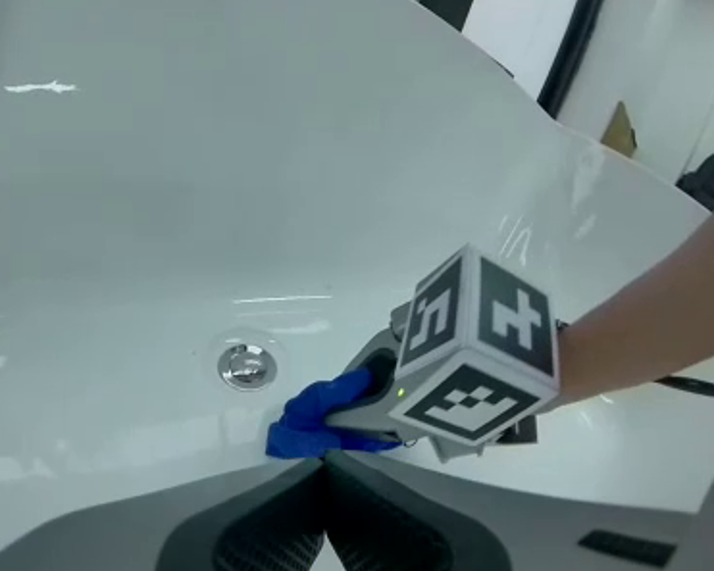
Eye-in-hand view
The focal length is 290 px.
1. Does the camera see the cloth near [316, 416] at a greater distance than the spot at pixel [153, 258]?
No.
2. how far away is the spot at pixel [289, 473] from the camera in this shot
In centimetres, please.
8.2
3. Give the depth of the spot at pixel [351, 173] relative to the camera. In centimetres, please.
36.3
4. From the camera, how far is the spot at pixel [137, 433], in centimetres?
19.0
5. In this picture, how far from the camera is the spot at pixel [204, 448], in centimetres?
21.2
